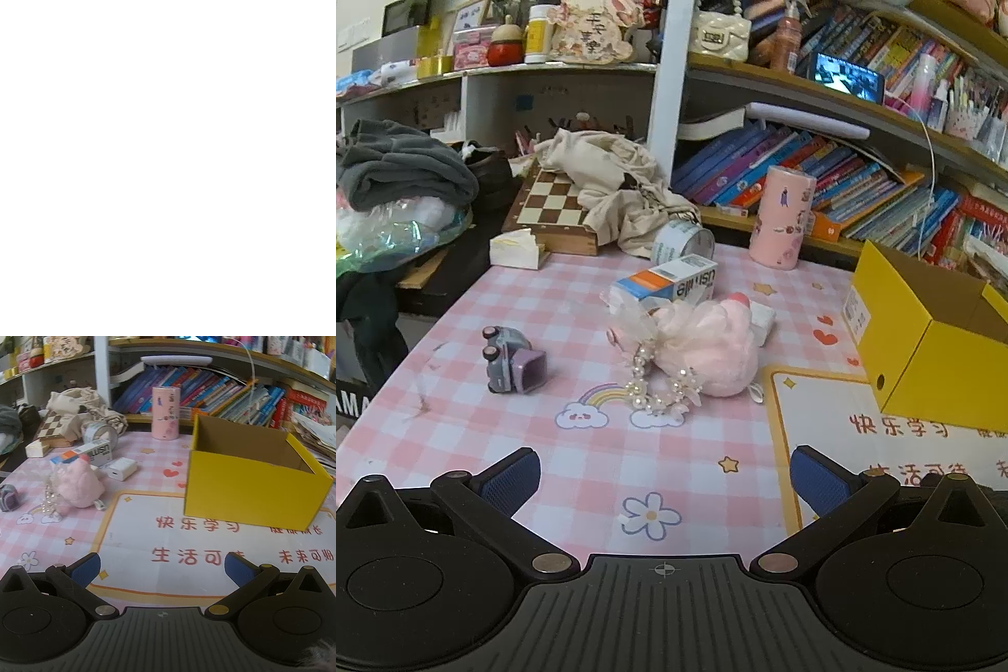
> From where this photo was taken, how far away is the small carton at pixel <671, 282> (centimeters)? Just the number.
42.0
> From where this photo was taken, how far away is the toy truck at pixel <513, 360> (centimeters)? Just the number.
30.8
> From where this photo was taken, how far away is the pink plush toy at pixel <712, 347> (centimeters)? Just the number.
31.6
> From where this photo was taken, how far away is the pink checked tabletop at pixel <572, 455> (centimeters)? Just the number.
28.0
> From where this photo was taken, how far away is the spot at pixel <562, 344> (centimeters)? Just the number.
39.2
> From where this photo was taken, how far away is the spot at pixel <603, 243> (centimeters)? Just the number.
56.8
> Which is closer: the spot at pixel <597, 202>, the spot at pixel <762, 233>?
spot at pixel <597, 202>
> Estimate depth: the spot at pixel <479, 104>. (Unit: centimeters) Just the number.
65.7
